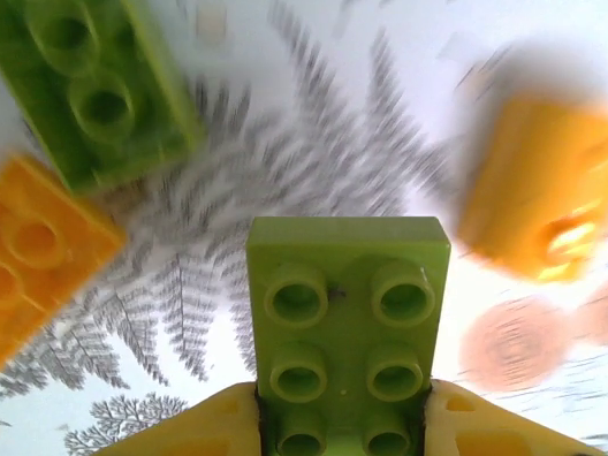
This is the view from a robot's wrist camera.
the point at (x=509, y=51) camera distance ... 0.123 m
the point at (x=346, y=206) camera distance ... 0.134 m
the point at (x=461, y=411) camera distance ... 0.075 m
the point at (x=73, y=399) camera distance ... 0.150 m
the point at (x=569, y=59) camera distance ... 0.124 m
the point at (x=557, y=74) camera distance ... 0.125 m
